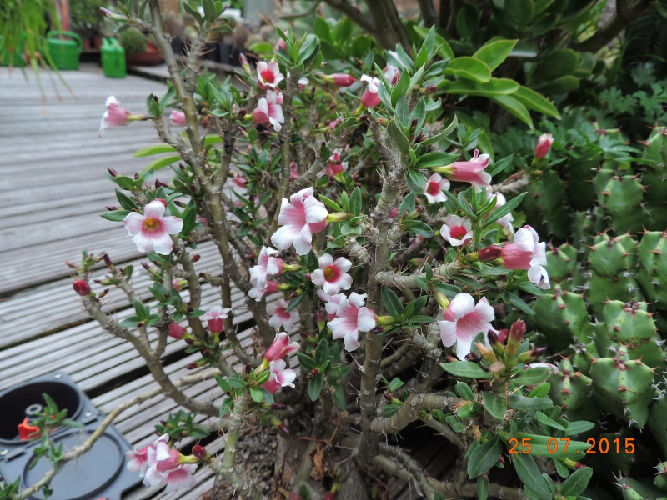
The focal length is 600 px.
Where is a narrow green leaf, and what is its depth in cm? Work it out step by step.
Position in the image: (465, 369)
Endpoints: (440, 364), (493, 376)
Size in pixels = sqrt((493 - 440)^2 + (376 - 364)^2) = 54 px
Real size ≈ 3.1 cm
Distance from the camera = focal length * real size / size in pixels = 600 * 3.1 / 54 = 34.4 cm
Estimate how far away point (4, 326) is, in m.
0.686
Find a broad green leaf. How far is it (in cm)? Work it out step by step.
Position in the image: (482, 87)
Endpoints: (443, 88), (519, 86)
Size in pixels = sqrt((519 - 443)^2 + (88 - 86)^2) = 76 px
Real size ≈ 8.7 cm
Distance from the camera = focal length * real size / size in pixels = 600 * 8.7 / 76 = 68.7 cm
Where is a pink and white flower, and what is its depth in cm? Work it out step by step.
Position in the image: (299, 222)
Endpoints: (285, 249), (313, 188)
Size in pixels = sqrt((313 - 285)^2 + (249 - 188)^2) = 67 px
Real size ≈ 4.2 cm
Distance from the camera = focal length * real size / size in pixels = 600 * 4.2 / 67 = 37.6 cm
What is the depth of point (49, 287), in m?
0.769
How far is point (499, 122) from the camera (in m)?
0.839
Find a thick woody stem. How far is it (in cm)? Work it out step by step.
Position in the image: (374, 297)
Endpoints: (362, 457), (392, 144)
Size in pixels = sqrt((392 - 362)^2 + (457 - 144)^2) = 314 px
Real size ≈ 20.8 cm
Distance from the camera = focal length * real size / size in pixels = 600 * 20.8 / 314 = 39.7 cm
